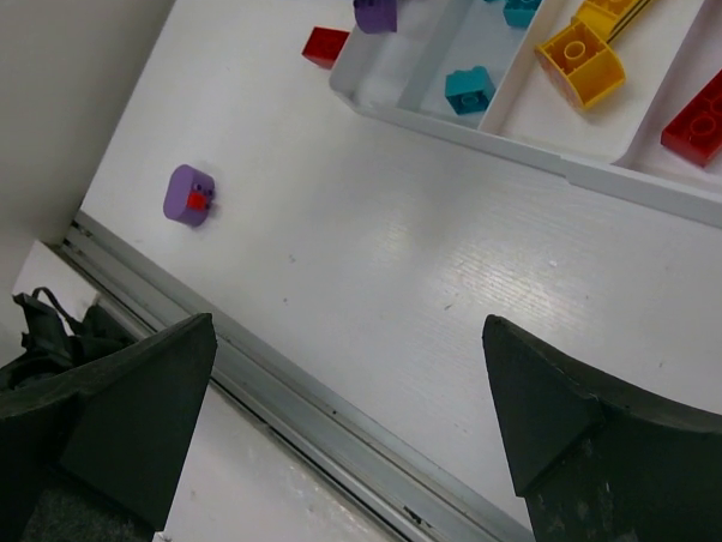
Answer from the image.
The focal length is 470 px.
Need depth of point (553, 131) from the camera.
approx. 13.8 inches
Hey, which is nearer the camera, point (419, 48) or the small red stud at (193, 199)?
point (419, 48)
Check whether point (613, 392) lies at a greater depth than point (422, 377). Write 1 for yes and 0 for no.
0
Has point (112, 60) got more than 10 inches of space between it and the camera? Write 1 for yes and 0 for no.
1
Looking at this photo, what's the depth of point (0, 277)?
approx. 26.4 inches
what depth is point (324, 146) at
approx. 18.2 inches
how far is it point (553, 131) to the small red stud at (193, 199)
approx. 14.1 inches
